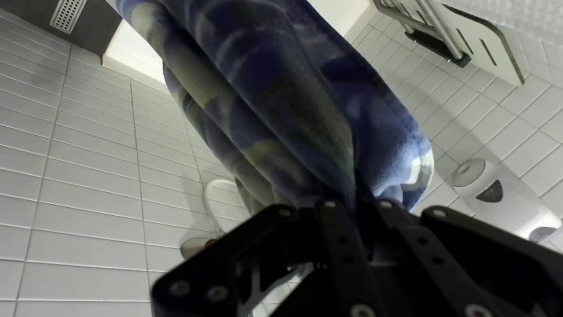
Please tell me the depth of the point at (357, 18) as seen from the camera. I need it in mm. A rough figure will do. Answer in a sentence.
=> I'd say 1768 mm.
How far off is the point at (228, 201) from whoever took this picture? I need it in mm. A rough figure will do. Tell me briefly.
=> About 1196 mm from the camera.
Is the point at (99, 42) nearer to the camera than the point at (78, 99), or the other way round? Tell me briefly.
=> The point at (78, 99), it seems.
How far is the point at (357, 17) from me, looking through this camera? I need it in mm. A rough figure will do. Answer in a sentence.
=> It's about 1766 mm away.
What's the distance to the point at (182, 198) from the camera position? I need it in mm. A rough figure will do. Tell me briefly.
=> Depth: 1023 mm.
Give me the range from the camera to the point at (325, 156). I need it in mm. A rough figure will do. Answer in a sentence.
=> It's about 148 mm away.
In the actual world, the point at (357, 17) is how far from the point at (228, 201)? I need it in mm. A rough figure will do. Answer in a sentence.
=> It's about 1254 mm.
